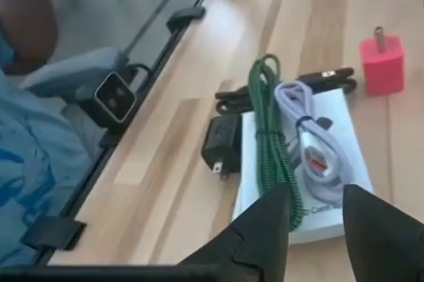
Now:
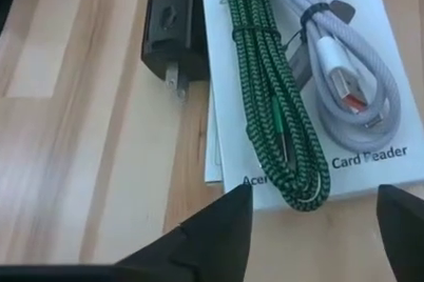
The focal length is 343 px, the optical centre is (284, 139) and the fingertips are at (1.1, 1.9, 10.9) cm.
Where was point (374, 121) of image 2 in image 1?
[336, 182]
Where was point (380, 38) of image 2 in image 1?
[348, 140]
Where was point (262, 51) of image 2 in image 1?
[272, 145]
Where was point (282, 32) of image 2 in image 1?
[286, 135]
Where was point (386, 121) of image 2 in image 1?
[344, 181]
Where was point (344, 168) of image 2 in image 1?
[319, 213]
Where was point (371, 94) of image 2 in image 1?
[331, 161]
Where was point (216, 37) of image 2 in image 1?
[247, 140]
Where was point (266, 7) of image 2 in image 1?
[277, 121]
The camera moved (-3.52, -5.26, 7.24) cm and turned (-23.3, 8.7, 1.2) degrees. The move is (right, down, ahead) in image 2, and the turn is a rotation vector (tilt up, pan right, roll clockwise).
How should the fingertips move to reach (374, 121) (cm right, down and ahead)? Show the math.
Same point in image 1: (336, 182)
Lens distortion: small
With the camera's turn undone = (336, 182) rotated by (23.3, -8.7, -1.2) degrees = (283, 39)
Shift in x = 283 - 374 = -91 px
Pixels from centre = 283 - 284 = -1 px
Depth = (focal length · move right - pixels from centre · move ahead) / shift = (343 · (-3.52) - (-1) · 7.24) / (-91) = (-1207.36 - (-7.24)) / (-91) = -1200.12 / (-91) = 13.2 cm
Right of the camera = (x - centre x) · depth / focal length = (374 - 284) · 13.2 / 343 = 3.5 cm
Down from the camera = (y - centre y) · depth / focal length = (121 - 139) · 13.2 / 343 = -0.7 cm
Offset = (right, down, depth) - fingertips = (3.5, -0.7, 13.2) - (1.1, 1.9, 10.9) = (2.4, -2.6, 2.3) cm
Between the fingers? no
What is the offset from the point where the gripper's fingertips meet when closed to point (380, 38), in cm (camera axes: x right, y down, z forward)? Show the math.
Same point in image 1: (348, 140)
Lens distortion: small
With the camera's turn undone = (348, 140) rotated by (23.3, -8.7, -1.2) degrees = (296, -7)
Shift in x = 296 - 380 = -84 px
Pixels from centre = 296 - 284 = 12 px
Depth = (focal length · move right - pixels from centre · move ahead) / shift = (343 · (-3.52) - 12 · 7.24) / (-84) = (-1207.36 - 86.88) / (-84) = -1294.24 / (-84) = 15.4 cm
Right of the camera = (x - centre x) · depth / focal length = (380 - 284) · 15.4 / 343 = 4.3 cm
Down from the camera = (y - centre y) · depth / focal length = (38 - 139) · 15.4 / 343 = -4.5 cm
Offset = (right, down, depth) - fingertips = (4.3, -4.5, 15.4) - (1.1, 1.9, 10.9) = (3.2, -6.4, 4.5) cm
Between the fingers? no
